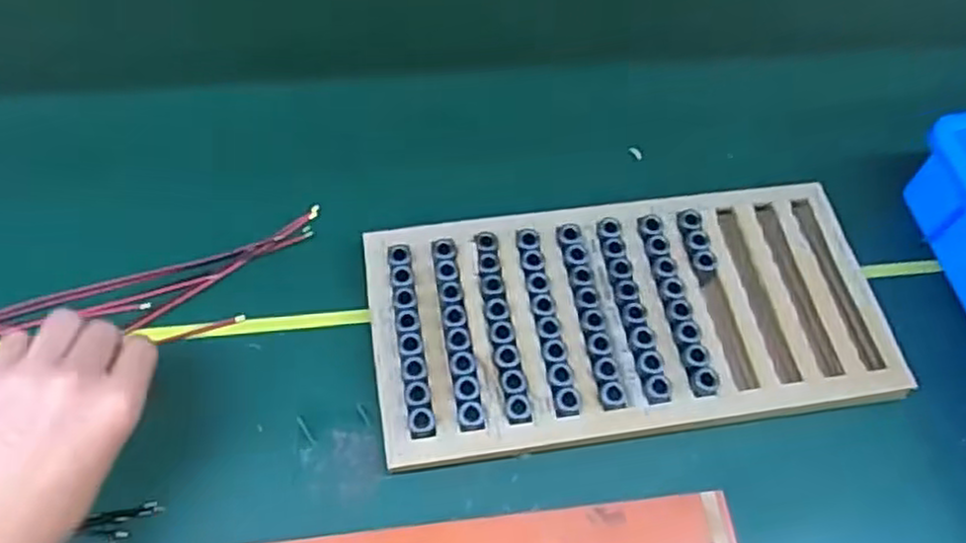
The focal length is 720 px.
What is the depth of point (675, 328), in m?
0.496
